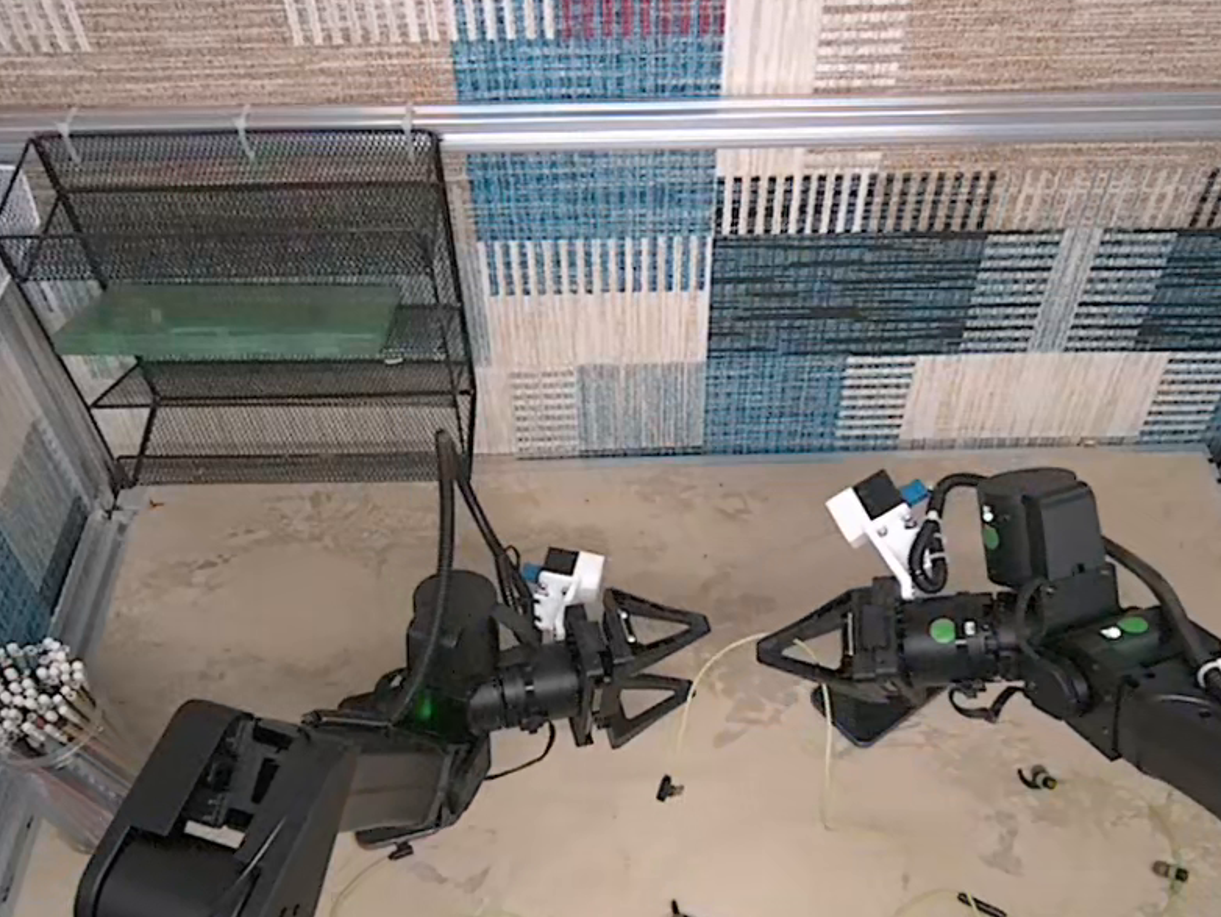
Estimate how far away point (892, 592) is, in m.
0.72
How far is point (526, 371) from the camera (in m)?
1.19
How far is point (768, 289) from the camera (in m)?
1.12
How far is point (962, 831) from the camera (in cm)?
97.1
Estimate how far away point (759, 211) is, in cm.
106.0
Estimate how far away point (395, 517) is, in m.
1.19
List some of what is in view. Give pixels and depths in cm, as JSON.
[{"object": "green board on shelf", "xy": [144, 321], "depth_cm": 99.6}, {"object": "black wire mesh shelf", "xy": [274, 296], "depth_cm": 109.1}]
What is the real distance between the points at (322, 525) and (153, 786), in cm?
64.8
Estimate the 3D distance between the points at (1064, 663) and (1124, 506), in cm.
62.2
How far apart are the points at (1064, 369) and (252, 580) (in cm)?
83.8
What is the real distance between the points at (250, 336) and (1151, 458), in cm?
91.8
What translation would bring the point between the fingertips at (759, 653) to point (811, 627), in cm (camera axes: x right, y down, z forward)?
3.1, -1.9, -2.1
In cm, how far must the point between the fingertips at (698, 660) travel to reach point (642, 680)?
5.7
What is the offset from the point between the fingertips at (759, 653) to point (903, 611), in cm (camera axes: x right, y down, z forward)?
8.4, -3.0, -5.3
